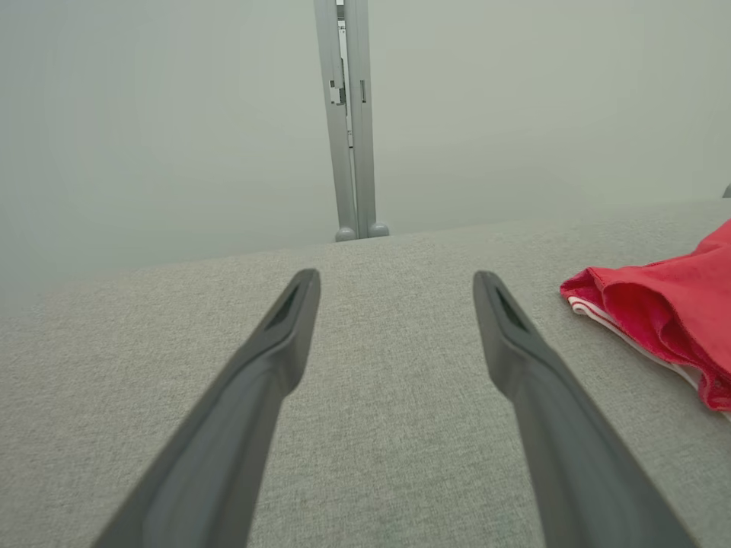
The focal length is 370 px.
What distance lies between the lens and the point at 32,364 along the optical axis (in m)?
0.267

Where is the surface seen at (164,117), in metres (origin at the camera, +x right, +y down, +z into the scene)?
(-0.315, -0.246, 0.583)

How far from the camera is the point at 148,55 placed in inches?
21.15

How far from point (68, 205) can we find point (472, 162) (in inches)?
28.23

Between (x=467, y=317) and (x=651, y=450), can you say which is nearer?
(x=651, y=450)

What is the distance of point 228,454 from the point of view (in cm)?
6.2

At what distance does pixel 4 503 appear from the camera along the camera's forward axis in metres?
0.183

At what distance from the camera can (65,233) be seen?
64.5 cm

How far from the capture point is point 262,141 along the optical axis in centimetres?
62.9

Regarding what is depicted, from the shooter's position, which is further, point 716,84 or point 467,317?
point 716,84

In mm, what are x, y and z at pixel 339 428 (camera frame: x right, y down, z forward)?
(-14, 83, 203)

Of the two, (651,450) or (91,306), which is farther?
(91,306)

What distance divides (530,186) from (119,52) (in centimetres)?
75.6

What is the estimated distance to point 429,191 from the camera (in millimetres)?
730

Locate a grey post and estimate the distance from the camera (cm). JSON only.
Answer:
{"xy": [350, 115], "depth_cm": 63.1}

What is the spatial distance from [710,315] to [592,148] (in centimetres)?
66.0

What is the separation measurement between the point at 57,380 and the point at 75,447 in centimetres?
6.8

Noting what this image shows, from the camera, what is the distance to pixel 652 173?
0.806 m
